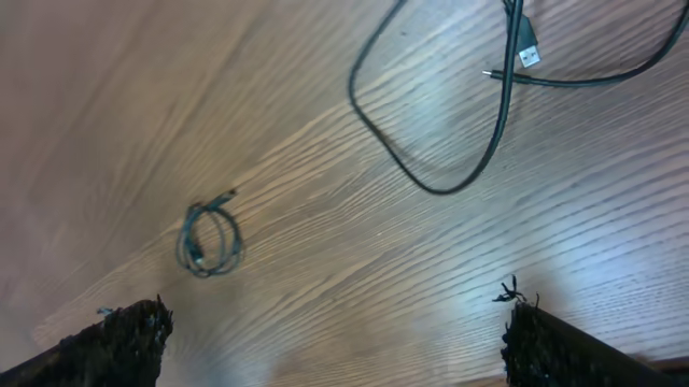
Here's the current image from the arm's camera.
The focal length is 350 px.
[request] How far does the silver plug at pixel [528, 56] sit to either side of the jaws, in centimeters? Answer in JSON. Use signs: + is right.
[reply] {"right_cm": 14.4}
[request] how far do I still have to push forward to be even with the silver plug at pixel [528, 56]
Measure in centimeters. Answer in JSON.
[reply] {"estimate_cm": 21.9}
